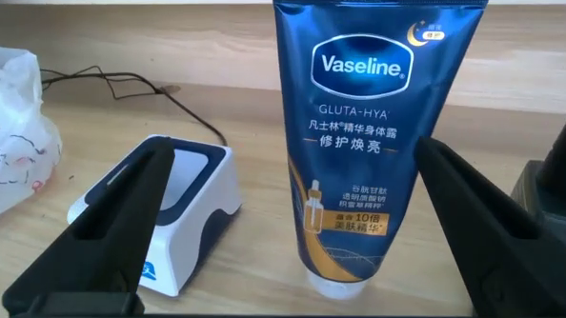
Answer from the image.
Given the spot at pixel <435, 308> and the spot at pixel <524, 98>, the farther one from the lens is the spot at pixel <524, 98>.
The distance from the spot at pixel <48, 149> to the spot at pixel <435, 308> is 0.418 m.
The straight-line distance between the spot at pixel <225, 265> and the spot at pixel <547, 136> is 0.426 m.
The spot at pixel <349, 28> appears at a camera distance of 0.114 m.
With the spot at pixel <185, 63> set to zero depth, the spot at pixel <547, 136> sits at -0.185 m.
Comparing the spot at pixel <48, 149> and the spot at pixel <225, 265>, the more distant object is the spot at pixel <48, 149>.
